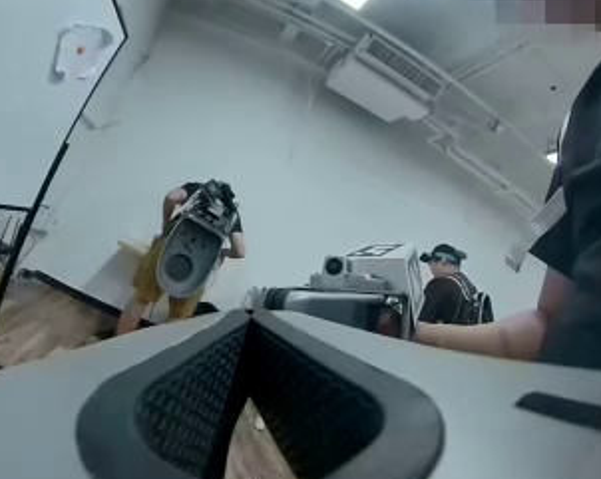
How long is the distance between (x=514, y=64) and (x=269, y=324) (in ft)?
10.425

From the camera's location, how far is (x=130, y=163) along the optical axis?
224.3cm

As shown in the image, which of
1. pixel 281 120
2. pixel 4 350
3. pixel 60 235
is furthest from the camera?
pixel 281 120

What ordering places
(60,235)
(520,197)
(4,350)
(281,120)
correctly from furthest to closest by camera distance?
(520,197) > (281,120) > (60,235) > (4,350)

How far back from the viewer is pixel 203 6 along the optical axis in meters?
2.292

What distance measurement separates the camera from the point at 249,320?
112 millimetres

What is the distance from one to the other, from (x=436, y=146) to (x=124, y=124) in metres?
3.245

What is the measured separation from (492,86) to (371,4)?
4.788ft

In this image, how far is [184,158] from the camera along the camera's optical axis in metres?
2.412

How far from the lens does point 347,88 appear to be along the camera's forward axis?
2.754m

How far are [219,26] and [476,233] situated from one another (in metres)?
3.913

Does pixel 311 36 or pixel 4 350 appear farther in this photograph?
pixel 311 36

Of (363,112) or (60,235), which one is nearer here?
(60,235)

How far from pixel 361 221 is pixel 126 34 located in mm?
2630

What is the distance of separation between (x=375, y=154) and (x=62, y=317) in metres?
3.214

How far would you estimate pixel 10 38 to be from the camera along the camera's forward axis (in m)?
0.426

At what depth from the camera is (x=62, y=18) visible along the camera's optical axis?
562mm

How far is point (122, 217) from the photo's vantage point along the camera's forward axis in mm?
2237

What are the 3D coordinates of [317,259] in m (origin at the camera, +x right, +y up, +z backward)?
(0.160, -0.190, -2.923)

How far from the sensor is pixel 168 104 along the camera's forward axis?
2335mm

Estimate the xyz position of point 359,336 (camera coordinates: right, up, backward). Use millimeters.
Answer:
(20, -32, -102)

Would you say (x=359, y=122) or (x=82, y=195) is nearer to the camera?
(x=82, y=195)

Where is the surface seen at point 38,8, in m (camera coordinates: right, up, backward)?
(-0.691, 0.586, -0.451)
